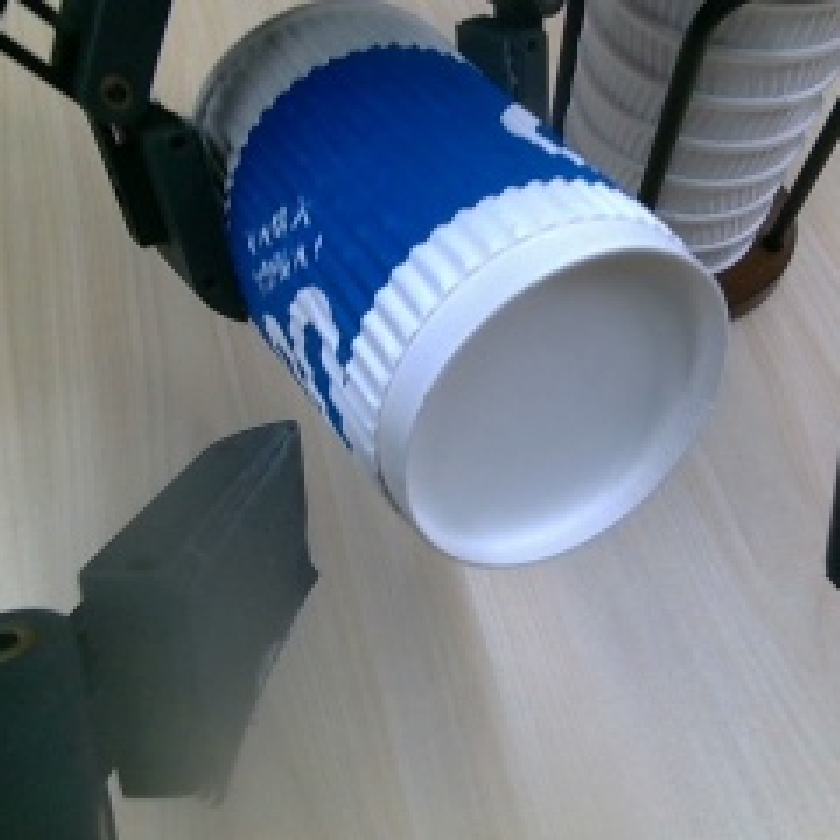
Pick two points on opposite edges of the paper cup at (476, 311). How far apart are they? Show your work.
Actual span ≈ 10.9 cm
Edges: (224, 59), (652, 487)
Apparent span = sqrt((652 - 224)^2 + (487 - 59)^2) = 605 px
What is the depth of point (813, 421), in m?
0.27
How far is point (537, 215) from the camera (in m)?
0.10
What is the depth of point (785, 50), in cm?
19.7
